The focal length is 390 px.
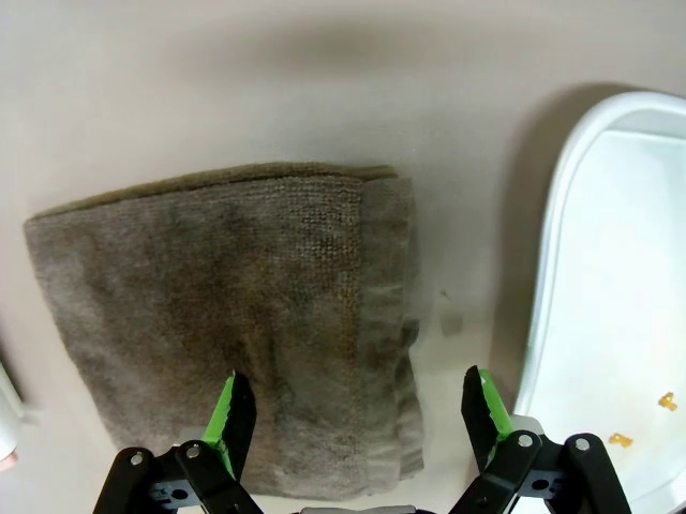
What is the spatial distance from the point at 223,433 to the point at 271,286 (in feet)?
0.189

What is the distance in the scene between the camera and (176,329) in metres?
0.150

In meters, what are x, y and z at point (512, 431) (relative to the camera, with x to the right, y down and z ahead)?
(0.045, 0.044, 0.091)

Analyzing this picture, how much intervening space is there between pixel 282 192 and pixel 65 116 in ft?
0.331

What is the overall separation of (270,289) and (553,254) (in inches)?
4.13

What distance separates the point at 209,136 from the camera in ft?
0.430

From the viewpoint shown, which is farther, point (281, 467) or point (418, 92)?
point (281, 467)

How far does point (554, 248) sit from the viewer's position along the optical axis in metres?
0.128

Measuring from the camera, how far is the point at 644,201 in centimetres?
14.0

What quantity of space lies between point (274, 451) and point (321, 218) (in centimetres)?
11.8

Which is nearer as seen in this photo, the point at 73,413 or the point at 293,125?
the point at 293,125

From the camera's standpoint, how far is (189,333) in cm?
15.1

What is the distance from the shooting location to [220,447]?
0.098 m

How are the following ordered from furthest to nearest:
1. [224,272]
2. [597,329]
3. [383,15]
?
1. [597,329]
2. [224,272]
3. [383,15]

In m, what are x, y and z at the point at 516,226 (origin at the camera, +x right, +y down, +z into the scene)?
(0.069, -0.016, 0.145)

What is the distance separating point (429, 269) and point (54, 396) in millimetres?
221

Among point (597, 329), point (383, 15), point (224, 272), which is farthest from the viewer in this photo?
point (597, 329)

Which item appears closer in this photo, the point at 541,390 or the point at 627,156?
the point at 627,156

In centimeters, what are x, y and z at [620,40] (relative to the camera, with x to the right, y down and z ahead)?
(11.8, -9.6, 11.5)

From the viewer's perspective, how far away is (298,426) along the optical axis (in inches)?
6.59

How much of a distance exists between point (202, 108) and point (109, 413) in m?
0.160

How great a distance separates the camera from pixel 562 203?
11.9 cm

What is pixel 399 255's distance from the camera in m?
0.137
